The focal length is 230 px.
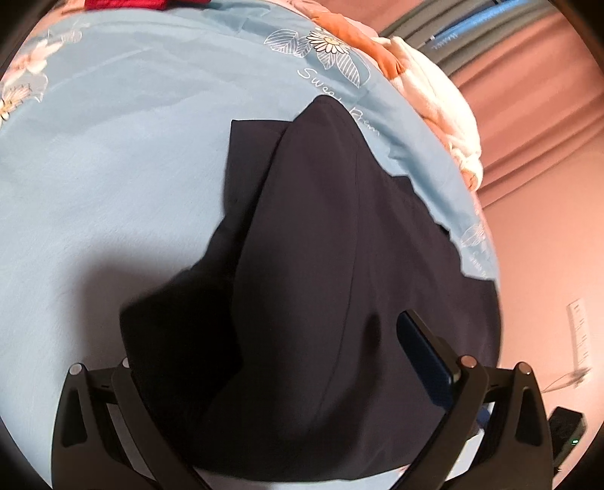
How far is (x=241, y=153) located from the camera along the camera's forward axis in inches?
5.67

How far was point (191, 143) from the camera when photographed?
13.8cm

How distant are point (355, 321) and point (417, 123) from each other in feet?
1.267

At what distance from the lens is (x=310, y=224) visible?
4.52 inches

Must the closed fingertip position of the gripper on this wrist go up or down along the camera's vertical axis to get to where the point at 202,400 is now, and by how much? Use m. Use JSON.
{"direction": "down", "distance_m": 0.028}

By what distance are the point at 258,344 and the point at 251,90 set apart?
9.81 inches

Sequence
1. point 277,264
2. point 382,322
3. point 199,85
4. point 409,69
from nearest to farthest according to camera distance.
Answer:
point 277,264, point 382,322, point 199,85, point 409,69

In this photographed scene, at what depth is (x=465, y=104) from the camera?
1.425 feet

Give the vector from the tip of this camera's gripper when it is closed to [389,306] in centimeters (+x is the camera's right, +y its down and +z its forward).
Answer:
(5.5, 0.2, 0.7)

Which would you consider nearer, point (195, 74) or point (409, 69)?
point (195, 74)

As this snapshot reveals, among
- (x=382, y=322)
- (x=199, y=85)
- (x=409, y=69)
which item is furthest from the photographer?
(x=409, y=69)

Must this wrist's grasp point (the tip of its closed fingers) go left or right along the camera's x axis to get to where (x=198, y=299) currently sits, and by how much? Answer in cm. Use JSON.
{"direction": "left", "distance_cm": 4.6}

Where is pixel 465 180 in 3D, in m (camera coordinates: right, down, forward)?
(0.475, -0.198, 0.532)

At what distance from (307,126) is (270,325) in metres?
0.137

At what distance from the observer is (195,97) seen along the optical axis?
0.158m

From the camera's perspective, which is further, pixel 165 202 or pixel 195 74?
pixel 195 74

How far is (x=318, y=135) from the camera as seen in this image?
0.151 metres

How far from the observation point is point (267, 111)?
8.27 inches

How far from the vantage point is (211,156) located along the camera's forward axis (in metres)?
0.144

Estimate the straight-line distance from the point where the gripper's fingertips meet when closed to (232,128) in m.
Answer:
0.146

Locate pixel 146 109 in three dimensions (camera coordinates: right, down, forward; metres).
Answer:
(-0.119, -0.106, 0.124)

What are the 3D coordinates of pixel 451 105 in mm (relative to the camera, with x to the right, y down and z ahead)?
(377, -361, 411)

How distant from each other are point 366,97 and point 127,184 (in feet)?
1.129

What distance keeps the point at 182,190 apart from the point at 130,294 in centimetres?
6.7

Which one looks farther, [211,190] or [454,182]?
[454,182]

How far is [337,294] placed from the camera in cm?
10.7

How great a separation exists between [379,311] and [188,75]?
0.879ft
